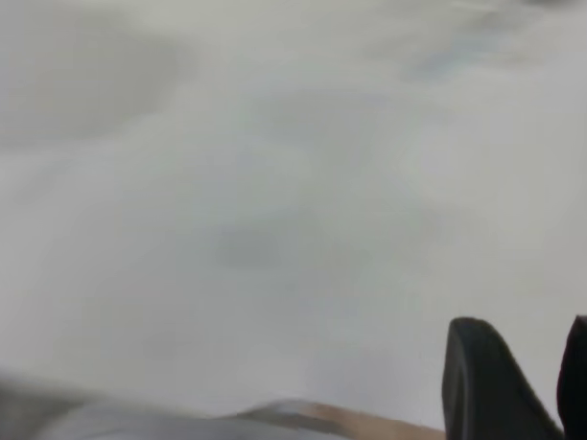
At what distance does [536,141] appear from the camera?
0.419 m

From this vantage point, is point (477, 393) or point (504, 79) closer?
point (477, 393)

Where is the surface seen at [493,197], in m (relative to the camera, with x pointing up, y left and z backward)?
(0.016, -0.144, -0.423)

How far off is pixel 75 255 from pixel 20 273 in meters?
0.026

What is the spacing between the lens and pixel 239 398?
0.383m

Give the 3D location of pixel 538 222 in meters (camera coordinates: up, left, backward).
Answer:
(-0.002, -0.190, -0.455)

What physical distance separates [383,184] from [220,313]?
0.130 m

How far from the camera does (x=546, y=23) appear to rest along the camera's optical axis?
381mm

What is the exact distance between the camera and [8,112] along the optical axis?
0.269 meters

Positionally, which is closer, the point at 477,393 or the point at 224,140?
the point at 477,393

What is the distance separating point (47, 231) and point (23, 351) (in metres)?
0.066

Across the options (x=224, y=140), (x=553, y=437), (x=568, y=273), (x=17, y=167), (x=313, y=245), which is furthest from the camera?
(x=568, y=273)

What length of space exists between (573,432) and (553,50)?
334mm

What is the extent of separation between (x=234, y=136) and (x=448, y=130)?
0.147m

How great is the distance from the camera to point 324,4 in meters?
0.314

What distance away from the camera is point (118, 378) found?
33.7cm

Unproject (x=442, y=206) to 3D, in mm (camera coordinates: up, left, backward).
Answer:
(9, -103, -404)

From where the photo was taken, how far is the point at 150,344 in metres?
0.339

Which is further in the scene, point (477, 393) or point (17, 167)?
point (17, 167)

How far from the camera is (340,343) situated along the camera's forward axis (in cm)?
40.8

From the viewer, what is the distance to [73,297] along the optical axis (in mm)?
310

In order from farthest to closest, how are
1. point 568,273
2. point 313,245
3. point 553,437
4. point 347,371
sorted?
point 568,273 → point 347,371 → point 313,245 → point 553,437

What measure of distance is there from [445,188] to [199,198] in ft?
0.566
